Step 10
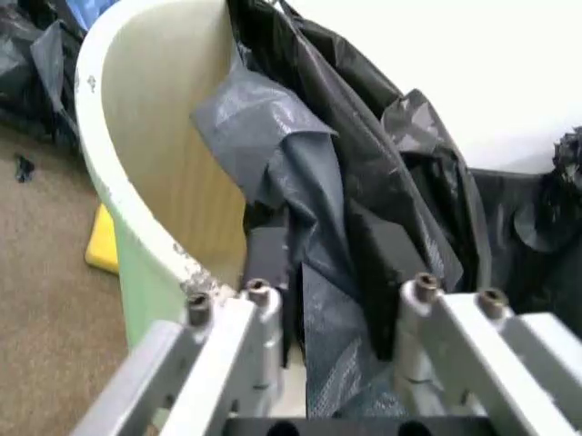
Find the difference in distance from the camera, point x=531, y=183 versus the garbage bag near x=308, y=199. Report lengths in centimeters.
24.5
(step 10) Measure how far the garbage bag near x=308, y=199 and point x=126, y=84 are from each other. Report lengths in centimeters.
11.3
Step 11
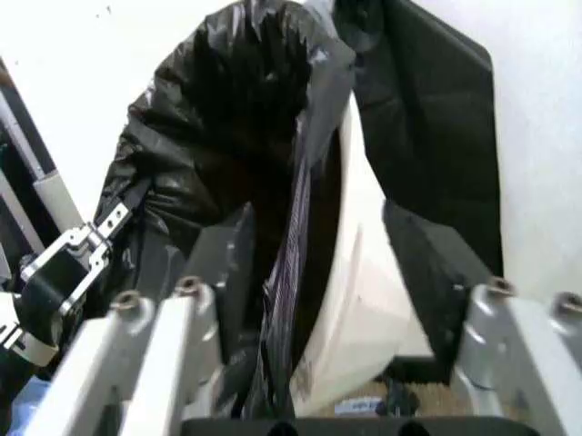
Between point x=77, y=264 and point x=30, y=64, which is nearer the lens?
point x=77, y=264
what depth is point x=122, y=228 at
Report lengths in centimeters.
26.9
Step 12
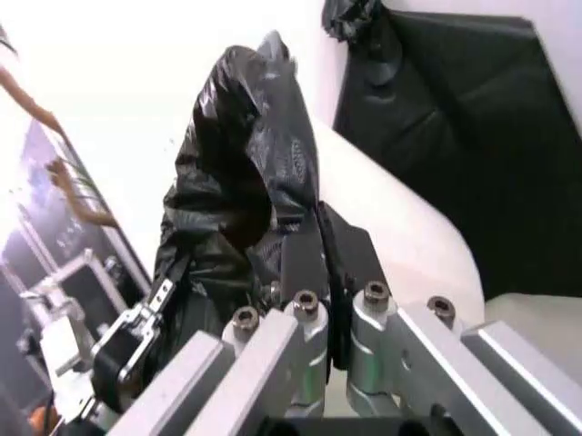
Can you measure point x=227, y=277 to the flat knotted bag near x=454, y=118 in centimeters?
31.5
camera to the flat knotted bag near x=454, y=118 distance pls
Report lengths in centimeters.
36.8
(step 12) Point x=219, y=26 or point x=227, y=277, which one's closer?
point x=227, y=277
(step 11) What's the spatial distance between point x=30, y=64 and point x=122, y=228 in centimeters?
58.3
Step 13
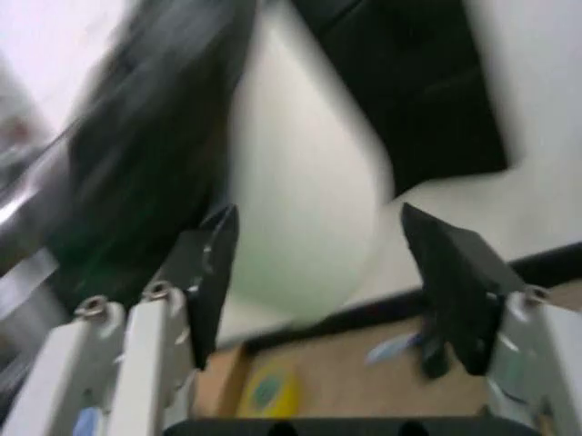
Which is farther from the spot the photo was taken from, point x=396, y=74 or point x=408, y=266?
point x=408, y=266
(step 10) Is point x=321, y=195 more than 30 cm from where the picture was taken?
no
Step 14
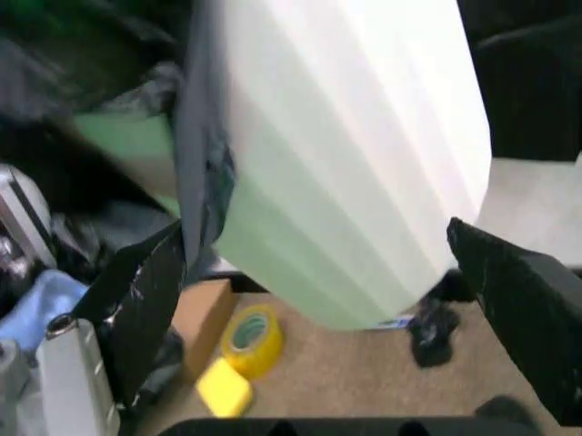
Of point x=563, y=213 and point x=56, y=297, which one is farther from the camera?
point x=56, y=297
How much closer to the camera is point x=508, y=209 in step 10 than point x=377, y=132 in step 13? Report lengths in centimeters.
8.6
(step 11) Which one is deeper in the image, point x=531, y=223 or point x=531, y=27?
point x=531, y=223
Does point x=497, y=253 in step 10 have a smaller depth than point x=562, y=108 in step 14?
no
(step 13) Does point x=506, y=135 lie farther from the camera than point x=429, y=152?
no
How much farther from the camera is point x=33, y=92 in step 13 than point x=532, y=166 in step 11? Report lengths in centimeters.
30.7
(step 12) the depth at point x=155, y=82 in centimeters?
59.5
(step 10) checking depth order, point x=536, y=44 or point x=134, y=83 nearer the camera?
point x=134, y=83
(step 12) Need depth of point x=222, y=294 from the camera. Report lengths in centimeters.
33.6
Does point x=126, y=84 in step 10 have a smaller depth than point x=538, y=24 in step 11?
yes
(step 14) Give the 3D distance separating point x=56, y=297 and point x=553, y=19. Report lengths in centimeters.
89.0
